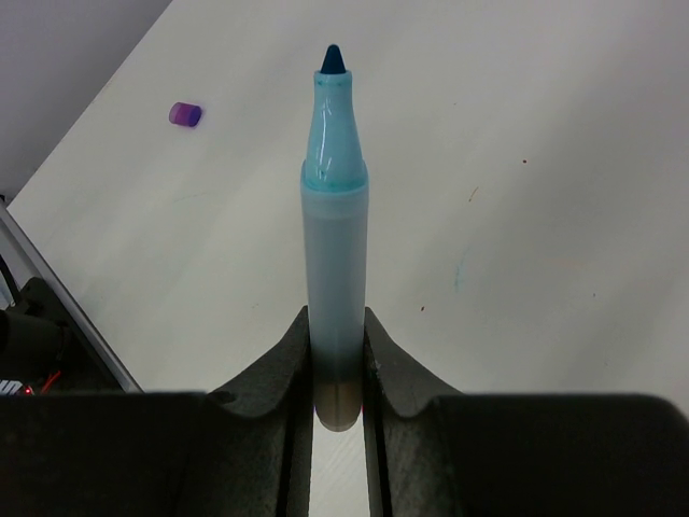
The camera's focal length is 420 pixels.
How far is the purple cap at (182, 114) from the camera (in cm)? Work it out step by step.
Physical size ≈ 3.4 cm
Opposite edges: (170, 112), (200, 117)
Size in pixels = √((200 - 170)² + (117 - 112)²) = 30 px
Depth = focal length × physical size / size in pixels = 420 × 3.4 / 30 = 47.6 cm
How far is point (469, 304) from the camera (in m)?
0.30
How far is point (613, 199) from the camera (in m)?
0.29
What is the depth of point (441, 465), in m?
0.04
